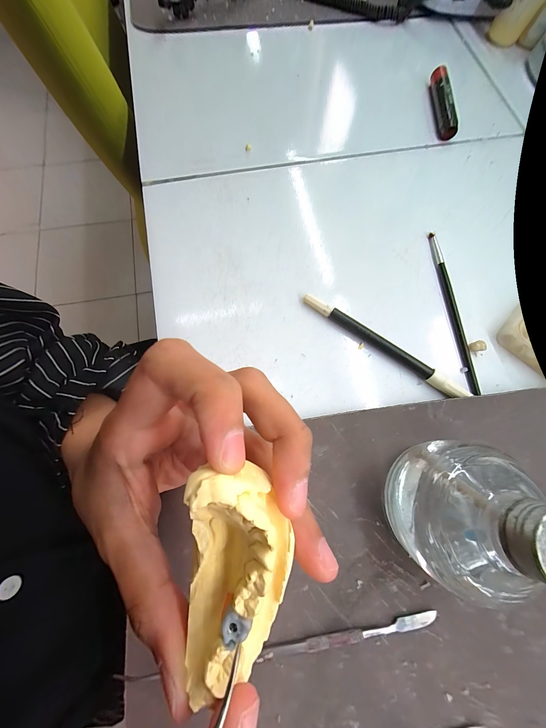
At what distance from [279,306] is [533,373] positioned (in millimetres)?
195

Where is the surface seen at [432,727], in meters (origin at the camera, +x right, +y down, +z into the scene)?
(0.084, 0.191, 0.133)

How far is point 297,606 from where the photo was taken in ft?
0.48

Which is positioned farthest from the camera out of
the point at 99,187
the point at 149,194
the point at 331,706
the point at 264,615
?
the point at 99,187

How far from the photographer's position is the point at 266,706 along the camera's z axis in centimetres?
13.5

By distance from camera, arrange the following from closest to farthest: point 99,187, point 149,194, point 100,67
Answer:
point 149,194
point 100,67
point 99,187

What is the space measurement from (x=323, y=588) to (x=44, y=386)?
250 millimetres

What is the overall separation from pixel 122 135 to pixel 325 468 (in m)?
0.43

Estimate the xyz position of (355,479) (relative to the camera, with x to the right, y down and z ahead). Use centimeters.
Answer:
(5.4, 7.6, 16.6)

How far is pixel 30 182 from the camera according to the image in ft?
4.07

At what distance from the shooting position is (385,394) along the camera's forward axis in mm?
183

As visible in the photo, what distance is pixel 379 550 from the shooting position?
15.5cm

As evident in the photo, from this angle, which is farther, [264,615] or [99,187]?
[99,187]

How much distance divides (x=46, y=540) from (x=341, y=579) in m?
0.20

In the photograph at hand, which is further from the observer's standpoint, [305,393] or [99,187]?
[99,187]

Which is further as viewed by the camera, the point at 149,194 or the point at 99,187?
the point at 99,187

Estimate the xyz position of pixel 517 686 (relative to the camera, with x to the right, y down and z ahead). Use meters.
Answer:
(0.134, 0.177, 0.139)

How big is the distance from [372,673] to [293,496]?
153mm

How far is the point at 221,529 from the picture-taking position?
79 mm

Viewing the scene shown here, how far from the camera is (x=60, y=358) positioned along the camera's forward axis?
219 mm

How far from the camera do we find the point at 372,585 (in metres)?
0.15

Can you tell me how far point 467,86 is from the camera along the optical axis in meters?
0.32

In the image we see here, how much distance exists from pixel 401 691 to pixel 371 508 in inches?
3.52
